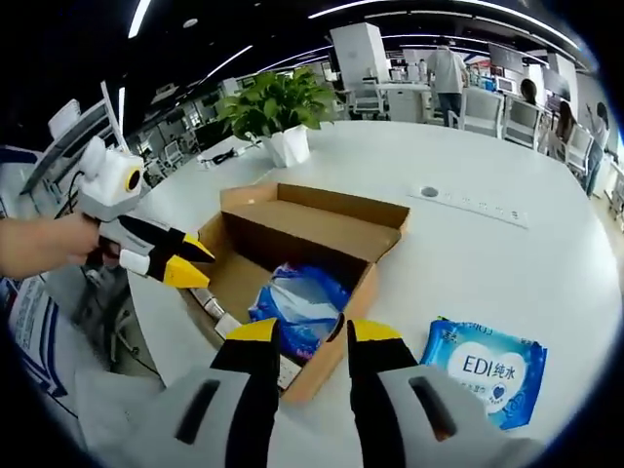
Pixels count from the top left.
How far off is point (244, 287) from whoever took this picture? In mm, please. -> 326 mm
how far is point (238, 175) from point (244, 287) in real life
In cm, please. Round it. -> 53 cm
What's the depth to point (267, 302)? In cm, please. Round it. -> 24 cm
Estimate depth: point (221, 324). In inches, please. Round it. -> 8 in
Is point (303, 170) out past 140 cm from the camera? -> no
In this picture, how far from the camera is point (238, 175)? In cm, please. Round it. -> 73 cm
